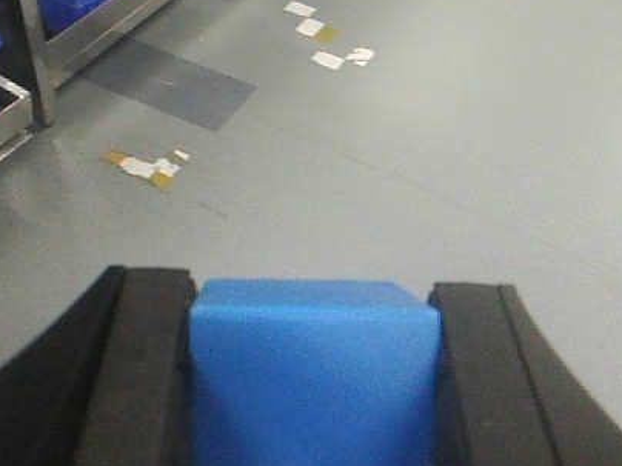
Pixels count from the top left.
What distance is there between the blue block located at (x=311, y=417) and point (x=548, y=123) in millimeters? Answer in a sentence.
Going straight from the blue block located at (x=311, y=417) to point (x=548, y=123) covers 1630 millimeters.
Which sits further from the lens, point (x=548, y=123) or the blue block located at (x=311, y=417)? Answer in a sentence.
Of the blue block located at (x=311, y=417) and point (x=548, y=123), the one farther from the camera is point (x=548, y=123).
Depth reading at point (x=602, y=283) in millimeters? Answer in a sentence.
By my estimate, point (x=602, y=283) is 1292 millimeters from the camera.
